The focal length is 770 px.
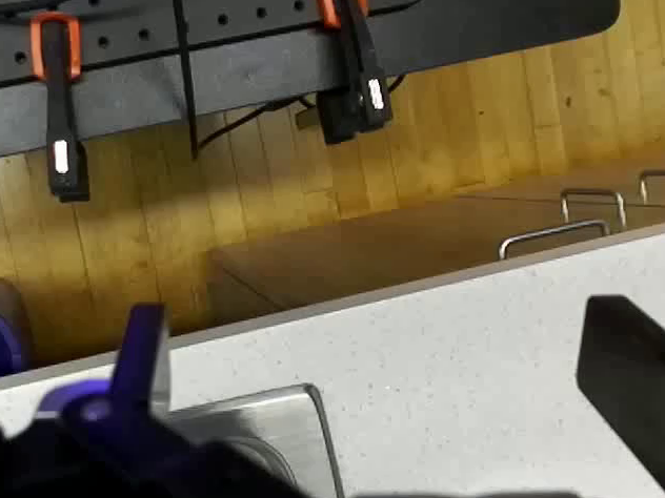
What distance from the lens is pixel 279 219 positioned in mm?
1352

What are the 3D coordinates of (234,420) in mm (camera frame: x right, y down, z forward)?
(-66, 115, 509)

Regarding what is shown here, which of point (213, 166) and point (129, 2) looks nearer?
point (129, 2)

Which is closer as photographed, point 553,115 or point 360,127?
point 360,127

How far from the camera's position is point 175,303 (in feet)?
4.269

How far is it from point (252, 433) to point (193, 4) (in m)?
0.282

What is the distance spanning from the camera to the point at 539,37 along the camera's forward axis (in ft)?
1.871

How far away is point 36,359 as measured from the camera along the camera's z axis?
1232 mm

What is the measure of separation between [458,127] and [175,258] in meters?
0.572

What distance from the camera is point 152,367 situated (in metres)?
0.128

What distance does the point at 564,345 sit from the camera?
586 millimetres

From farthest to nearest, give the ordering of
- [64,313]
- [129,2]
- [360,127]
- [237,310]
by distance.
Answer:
1. [64,313]
2. [237,310]
3. [360,127]
4. [129,2]

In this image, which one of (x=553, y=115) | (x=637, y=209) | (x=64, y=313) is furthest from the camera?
(x=553, y=115)

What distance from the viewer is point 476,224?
1.056 meters

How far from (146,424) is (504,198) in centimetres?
116.2

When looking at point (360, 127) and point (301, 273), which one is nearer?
point (360, 127)

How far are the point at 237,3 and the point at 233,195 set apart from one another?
84.0cm

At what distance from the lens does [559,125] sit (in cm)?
153.1

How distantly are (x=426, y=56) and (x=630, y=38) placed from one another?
1.166m

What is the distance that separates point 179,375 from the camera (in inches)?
19.69

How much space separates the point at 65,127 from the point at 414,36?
9.64 inches

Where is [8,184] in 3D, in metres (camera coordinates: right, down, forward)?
(-0.522, -0.105, 1.190)

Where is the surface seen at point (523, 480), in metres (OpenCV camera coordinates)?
(0.136, 0.168, 0.582)
